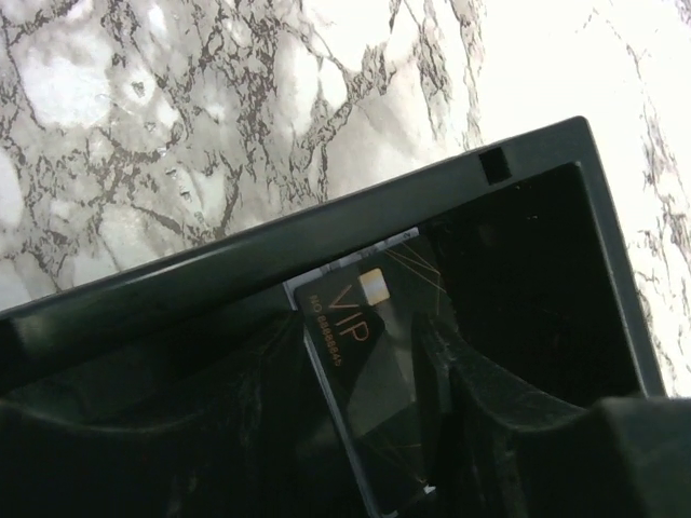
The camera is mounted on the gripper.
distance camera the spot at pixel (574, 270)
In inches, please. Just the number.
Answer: 5
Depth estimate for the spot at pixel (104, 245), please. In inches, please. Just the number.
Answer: 5
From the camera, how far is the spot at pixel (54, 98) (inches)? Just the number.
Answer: 5
